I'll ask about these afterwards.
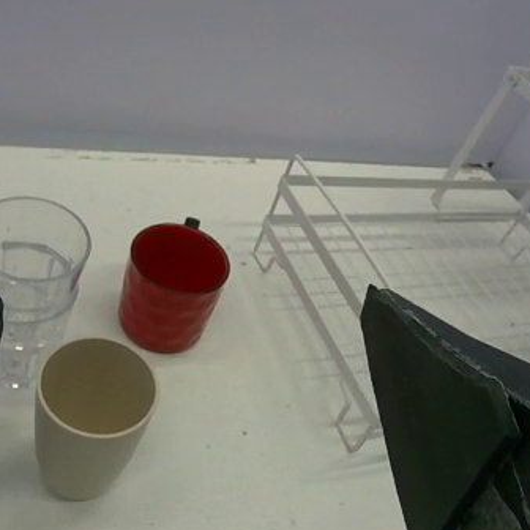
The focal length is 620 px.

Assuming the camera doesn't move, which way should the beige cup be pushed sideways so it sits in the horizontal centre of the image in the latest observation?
Right

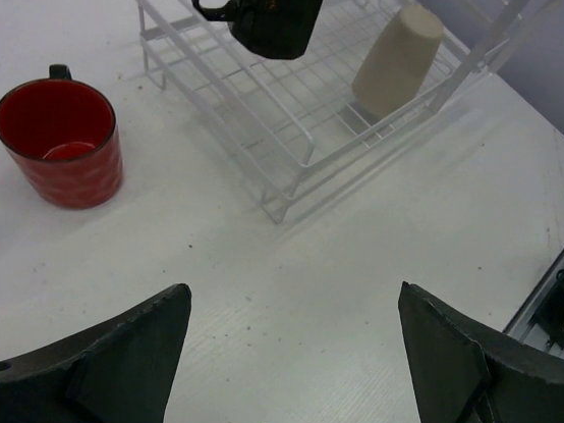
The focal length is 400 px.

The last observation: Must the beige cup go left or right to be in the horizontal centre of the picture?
Left

